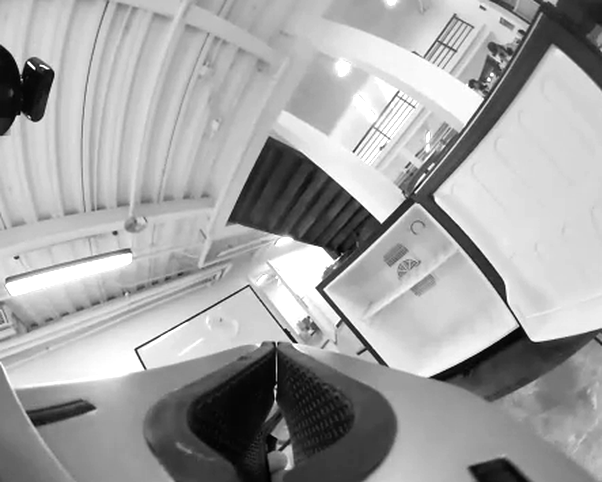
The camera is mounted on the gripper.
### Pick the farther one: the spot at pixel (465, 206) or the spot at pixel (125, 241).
The spot at pixel (125, 241).

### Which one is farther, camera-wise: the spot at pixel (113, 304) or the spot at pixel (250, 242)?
The spot at pixel (250, 242).

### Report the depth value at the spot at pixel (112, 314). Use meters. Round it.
Around 2.1 m.

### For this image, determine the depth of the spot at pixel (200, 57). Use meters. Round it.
Around 1.1 m.

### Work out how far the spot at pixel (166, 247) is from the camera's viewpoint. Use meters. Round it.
Around 2.3 m.

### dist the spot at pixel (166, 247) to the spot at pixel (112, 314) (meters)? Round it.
Around 1.3 m.

